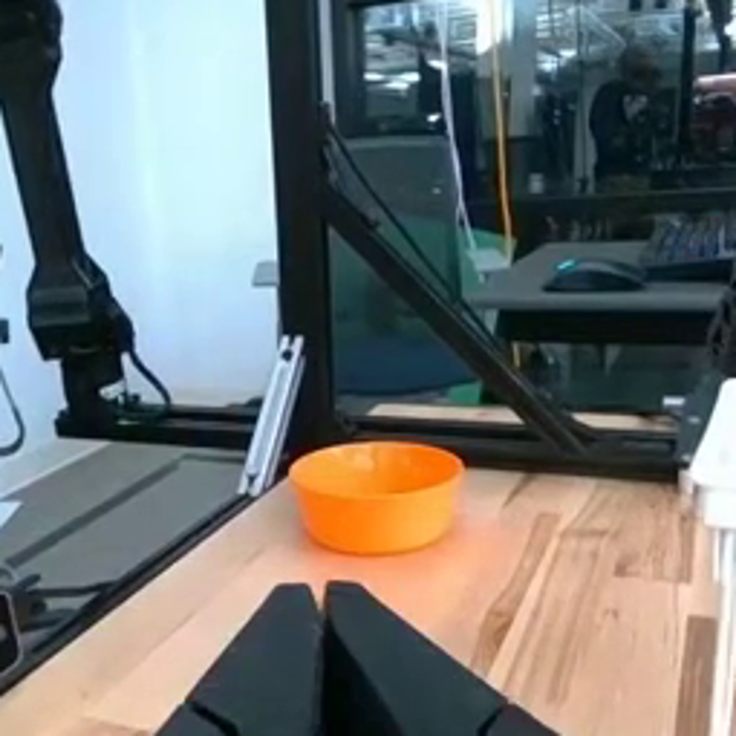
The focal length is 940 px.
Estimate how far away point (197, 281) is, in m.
3.241
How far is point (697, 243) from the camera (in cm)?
142.7
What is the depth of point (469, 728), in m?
0.069
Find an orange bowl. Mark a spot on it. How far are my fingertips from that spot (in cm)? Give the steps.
Where the fingertips would meet: pixel (329, 621), depth: about 10.9 cm
Orange bowl: pixel (388, 526), depth: about 61.4 cm
Forward = object depth - fingertip depth = 61.4 - 10.9 = 50.5 cm
Right of the fingertips: about 8.7 cm
Down from the fingertips: about 2.4 cm
Straight-line distance = sqrt(forward^2 + right^2 + down^2) = sqrt(50.5^2 + 8.7^2 + 2.4^2) = 51.3 cm
